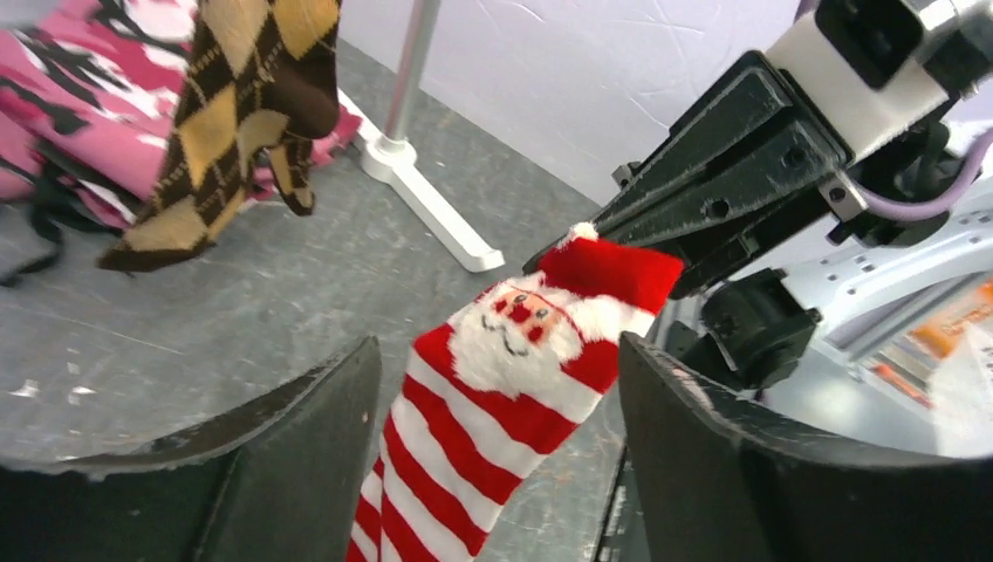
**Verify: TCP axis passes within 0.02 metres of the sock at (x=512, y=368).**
no

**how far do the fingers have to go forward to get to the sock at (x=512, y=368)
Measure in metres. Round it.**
approximately 0.02 metres

